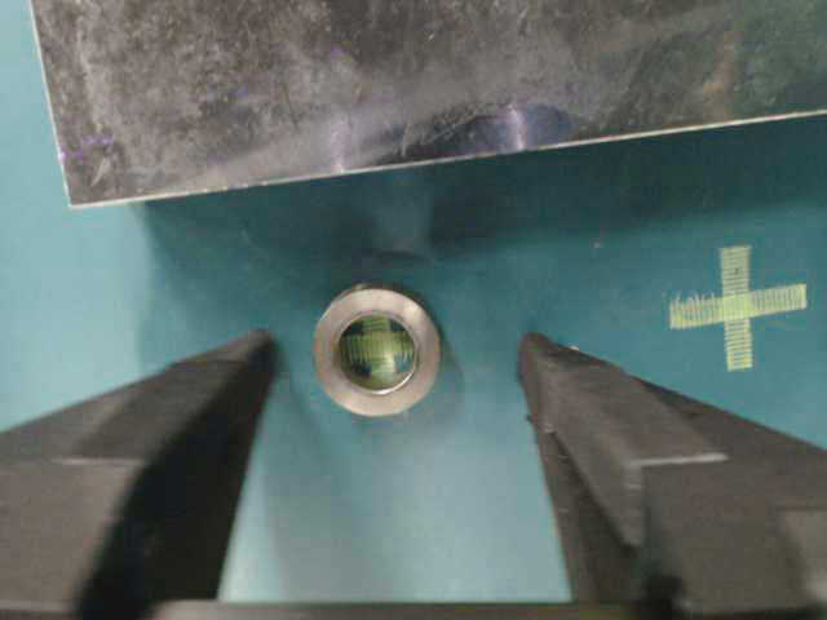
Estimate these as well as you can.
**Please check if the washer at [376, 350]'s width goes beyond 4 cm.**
Nope.

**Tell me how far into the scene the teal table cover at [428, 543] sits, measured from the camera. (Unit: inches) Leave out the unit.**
7.0

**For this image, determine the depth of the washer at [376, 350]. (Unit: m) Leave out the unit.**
0.167

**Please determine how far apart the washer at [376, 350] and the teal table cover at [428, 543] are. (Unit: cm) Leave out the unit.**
4.3

